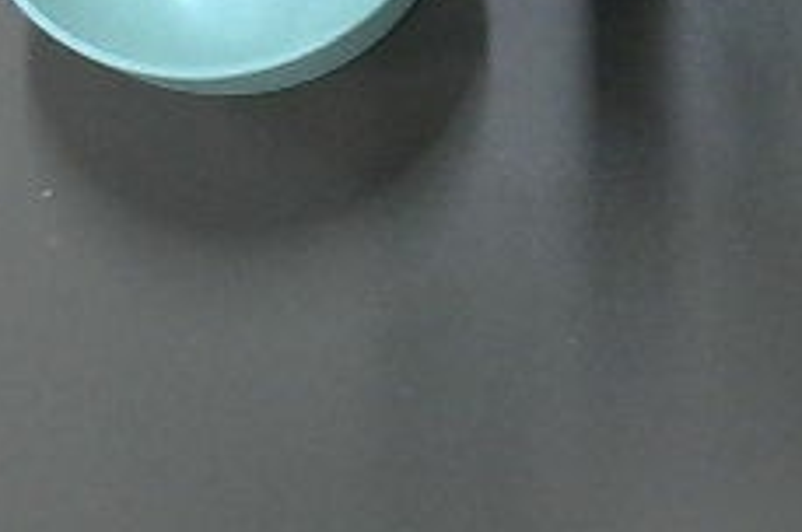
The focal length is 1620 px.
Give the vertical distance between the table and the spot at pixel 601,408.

0.0 inches

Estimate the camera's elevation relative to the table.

17.3 inches

